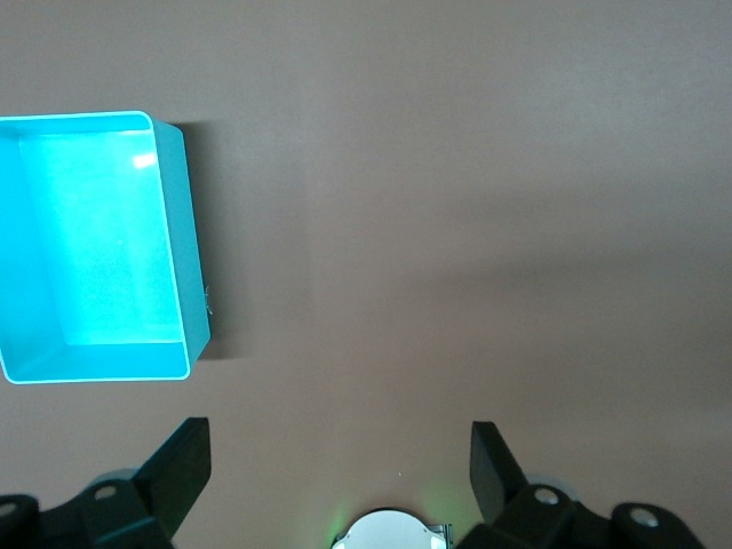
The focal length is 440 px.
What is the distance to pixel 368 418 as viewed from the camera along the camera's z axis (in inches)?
26.81

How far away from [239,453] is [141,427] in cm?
15.9

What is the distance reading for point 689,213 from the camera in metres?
0.595

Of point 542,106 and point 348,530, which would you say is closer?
point 542,106

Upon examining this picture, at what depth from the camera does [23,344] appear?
589 mm

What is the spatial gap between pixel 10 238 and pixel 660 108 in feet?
2.809

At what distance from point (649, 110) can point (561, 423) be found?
1.505ft

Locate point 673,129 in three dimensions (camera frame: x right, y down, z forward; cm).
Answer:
(39.3, -19.4, 56.9)

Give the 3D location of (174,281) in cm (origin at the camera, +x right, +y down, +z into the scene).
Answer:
(-23.5, 0.3, 53.2)

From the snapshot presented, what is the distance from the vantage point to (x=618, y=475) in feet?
2.299

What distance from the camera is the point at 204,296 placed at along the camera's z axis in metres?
0.629

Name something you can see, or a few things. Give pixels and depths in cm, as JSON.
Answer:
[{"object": "bin", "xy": [178, 229], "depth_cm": 55.2}]

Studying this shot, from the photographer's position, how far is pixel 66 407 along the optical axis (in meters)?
0.684

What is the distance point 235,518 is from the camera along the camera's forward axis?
2.406 ft

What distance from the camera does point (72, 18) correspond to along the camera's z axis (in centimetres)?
54.6

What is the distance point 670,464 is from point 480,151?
57.9 centimetres

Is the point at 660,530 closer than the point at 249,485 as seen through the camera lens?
Yes

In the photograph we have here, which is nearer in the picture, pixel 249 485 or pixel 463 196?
pixel 463 196
